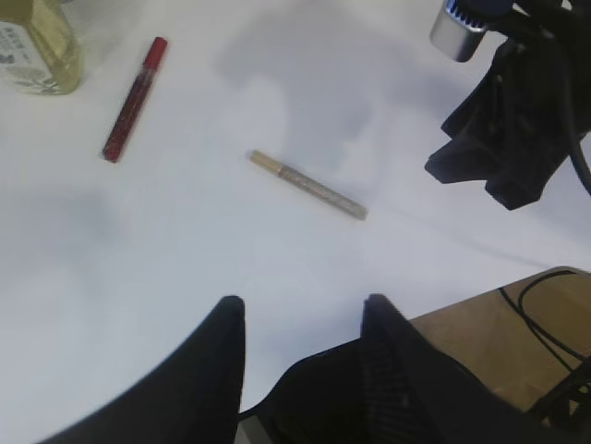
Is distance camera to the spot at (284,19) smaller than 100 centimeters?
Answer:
Yes
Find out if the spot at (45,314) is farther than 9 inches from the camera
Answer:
Yes
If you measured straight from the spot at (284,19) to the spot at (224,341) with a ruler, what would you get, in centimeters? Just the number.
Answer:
44.5
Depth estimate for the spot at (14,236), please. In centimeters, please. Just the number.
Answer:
38.9
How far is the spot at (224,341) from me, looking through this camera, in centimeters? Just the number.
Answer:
9.2
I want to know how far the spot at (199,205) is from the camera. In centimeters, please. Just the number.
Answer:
42.7
